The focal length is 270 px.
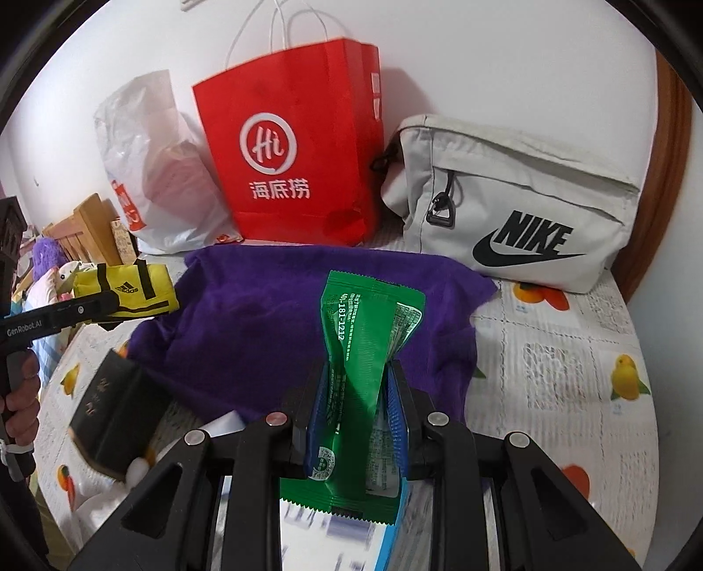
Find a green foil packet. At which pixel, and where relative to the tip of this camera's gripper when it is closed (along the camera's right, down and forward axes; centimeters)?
(360, 346), offset (0.0, -1.6, -1.5)

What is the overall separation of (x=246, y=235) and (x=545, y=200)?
433 millimetres

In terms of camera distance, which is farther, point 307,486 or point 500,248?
point 500,248

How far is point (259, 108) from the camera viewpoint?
0.249 meters

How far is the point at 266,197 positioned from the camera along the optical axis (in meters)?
0.345

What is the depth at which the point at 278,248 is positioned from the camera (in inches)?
12.80

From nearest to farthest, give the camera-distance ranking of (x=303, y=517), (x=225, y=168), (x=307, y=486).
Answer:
(x=307, y=486) → (x=303, y=517) → (x=225, y=168)

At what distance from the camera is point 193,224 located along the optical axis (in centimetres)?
37.1

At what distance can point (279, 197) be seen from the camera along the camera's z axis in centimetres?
33.9

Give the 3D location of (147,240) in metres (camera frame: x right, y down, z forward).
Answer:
(-0.371, -0.105, 0.365)

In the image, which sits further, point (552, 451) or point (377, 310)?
point (552, 451)

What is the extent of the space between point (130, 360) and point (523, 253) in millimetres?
431

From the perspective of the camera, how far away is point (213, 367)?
0.247m

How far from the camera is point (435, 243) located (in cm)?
30.2

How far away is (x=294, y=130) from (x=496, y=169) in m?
0.229

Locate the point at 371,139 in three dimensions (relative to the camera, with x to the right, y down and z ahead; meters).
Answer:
(0.018, -0.201, 0.299)

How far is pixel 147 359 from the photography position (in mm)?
234

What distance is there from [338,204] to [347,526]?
323 mm
